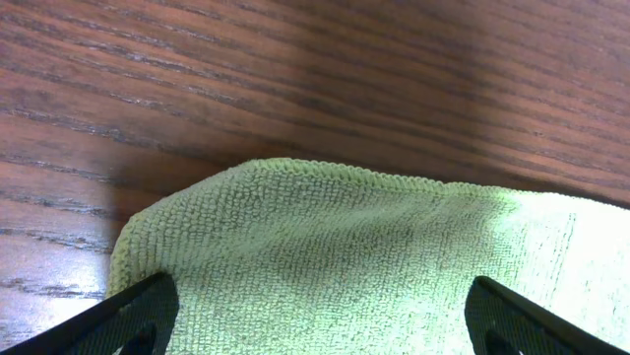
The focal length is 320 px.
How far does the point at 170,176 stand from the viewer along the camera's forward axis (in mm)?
96

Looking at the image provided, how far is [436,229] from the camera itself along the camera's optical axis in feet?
0.383

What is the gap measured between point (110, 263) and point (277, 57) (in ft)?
0.262

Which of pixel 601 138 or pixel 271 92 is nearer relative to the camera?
pixel 271 92

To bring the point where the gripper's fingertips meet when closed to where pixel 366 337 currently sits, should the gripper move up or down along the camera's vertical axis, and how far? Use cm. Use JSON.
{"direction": "down", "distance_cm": 2.4}

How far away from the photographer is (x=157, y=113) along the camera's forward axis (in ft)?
0.306

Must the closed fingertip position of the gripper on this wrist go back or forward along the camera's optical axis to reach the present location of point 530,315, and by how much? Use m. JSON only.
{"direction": "back", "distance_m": 0.026}

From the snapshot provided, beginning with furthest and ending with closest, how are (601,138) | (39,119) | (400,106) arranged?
1. (601,138)
2. (400,106)
3. (39,119)

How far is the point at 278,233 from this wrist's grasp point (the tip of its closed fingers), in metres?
0.021

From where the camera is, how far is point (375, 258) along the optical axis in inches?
4.40

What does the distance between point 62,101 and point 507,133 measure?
0.151m

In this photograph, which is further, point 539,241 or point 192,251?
point 539,241

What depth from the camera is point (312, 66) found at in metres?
0.104

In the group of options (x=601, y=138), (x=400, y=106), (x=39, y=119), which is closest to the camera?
(x=39, y=119)

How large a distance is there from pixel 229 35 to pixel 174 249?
66 mm

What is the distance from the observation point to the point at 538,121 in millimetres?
130

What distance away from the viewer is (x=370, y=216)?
0.355 feet

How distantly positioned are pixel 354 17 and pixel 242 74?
4.3 cm

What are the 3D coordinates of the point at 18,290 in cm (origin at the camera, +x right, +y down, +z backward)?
(-8.3, 3.1, -8.8)

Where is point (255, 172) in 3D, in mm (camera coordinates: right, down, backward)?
(-18, -2, -93)

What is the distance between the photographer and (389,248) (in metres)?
0.113

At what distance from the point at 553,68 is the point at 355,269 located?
0.116 meters

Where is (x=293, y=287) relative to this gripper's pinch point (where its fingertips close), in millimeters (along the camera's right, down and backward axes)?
(-7, 2, -10)

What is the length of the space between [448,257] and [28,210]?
0.441ft

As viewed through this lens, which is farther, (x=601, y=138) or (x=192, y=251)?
(x=601, y=138)

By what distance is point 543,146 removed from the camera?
13.2 cm

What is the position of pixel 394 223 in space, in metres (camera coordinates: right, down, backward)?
(0.027, 0.016, -0.112)
